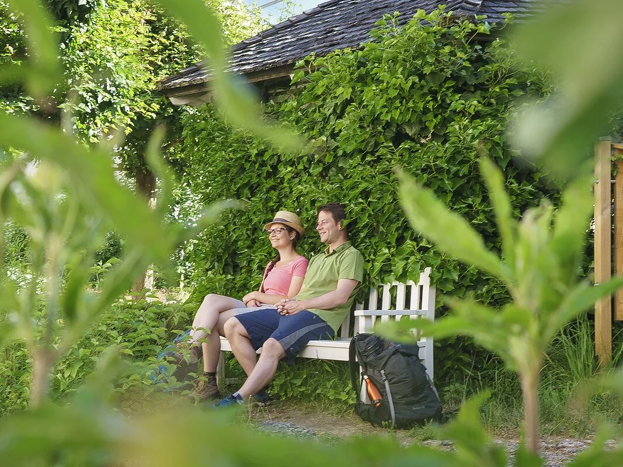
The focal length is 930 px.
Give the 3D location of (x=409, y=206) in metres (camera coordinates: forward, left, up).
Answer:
(0.50, -0.05, 0.01)

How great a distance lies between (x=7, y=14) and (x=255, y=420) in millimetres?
6791

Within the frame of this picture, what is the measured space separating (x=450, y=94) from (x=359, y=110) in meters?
0.62

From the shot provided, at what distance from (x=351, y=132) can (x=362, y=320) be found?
1.26 m

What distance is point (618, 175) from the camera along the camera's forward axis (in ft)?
19.4

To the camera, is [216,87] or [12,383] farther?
[12,383]

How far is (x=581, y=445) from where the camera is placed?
4351 mm

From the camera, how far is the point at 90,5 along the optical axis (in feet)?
37.3

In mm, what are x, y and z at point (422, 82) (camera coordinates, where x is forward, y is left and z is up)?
(5831, -655, 918)

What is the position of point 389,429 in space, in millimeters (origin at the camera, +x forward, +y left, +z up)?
(4810, -382, -985)

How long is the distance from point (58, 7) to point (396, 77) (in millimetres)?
6550

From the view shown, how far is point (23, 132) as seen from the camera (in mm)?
278

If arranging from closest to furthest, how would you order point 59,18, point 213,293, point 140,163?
point 213,293, point 59,18, point 140,163

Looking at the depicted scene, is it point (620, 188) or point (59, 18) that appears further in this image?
point (59, 18)

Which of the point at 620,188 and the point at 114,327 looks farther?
the point at 620,188

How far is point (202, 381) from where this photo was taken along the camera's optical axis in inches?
224

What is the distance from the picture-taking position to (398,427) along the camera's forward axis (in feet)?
15.8

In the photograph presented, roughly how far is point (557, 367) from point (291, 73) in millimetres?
2831

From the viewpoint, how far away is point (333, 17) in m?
8.65

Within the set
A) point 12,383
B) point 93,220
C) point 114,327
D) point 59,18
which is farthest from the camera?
point 59,18

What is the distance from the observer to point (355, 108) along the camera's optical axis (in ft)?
19.9

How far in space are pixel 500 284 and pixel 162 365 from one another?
7.62 feet

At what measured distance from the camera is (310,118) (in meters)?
6.40
